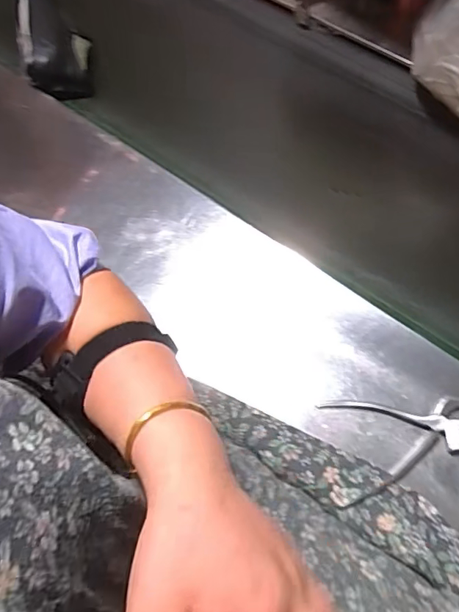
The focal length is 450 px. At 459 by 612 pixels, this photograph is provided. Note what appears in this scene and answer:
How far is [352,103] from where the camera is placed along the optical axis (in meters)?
0.771

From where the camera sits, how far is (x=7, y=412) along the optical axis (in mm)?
299

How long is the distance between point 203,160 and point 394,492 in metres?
0.570

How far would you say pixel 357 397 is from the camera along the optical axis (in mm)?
554

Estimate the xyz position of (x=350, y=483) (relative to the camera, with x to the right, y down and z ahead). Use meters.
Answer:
(0.144, 0.192, 0.521)

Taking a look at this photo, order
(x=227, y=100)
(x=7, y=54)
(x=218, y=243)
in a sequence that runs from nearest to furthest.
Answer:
(x=218, y=243)
(x=7, y=54)
(x=227, y=100)

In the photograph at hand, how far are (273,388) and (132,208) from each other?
0.332m

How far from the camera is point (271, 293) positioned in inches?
24.15

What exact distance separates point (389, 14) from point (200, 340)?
81.2cm

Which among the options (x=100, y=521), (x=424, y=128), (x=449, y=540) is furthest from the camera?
(x=424, y=128)

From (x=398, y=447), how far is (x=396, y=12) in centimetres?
87.4

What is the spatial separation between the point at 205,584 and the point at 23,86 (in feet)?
2.583

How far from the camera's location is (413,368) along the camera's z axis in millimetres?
553

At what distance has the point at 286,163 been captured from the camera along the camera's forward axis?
0.764 metres

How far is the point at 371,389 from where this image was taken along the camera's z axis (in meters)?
0.554

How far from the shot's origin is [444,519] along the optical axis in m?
0.498

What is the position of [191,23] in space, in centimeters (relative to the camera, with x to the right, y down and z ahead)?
(-7.8, -64.1, 96.7)

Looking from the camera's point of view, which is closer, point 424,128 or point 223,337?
point 223,337

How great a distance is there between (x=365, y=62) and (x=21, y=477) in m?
0.849

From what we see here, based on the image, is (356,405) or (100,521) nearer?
(100,521)

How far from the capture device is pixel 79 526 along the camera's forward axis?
1.091ft

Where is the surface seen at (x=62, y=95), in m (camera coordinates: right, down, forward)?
(-0.274, -0.372, 0.808)

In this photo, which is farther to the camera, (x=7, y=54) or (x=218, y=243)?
(x=7, y=54)
